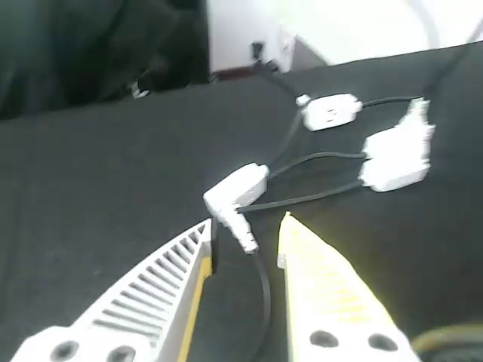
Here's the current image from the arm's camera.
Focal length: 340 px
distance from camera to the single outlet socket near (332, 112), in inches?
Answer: 14.7
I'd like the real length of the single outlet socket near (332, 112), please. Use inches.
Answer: 2.6
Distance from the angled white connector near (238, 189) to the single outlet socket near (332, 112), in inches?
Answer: 6.2
